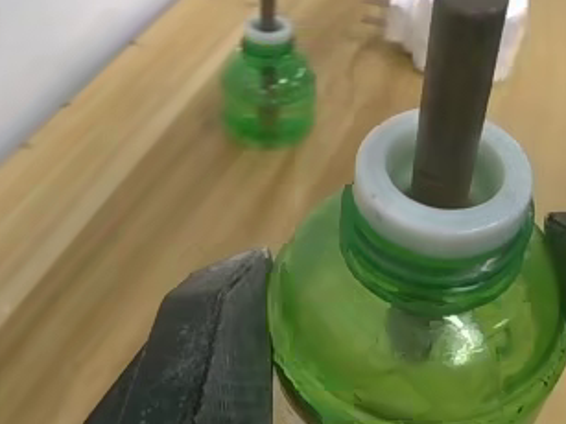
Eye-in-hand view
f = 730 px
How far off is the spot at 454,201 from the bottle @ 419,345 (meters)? About 0.02 meters.
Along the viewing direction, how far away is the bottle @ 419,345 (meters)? About 0.09 meters.
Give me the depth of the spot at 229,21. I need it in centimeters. About 40 centimeters.
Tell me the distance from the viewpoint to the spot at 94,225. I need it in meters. About 0.28 meters.
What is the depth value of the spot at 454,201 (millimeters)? About 80 millimeters.
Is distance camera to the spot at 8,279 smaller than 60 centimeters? Yes.
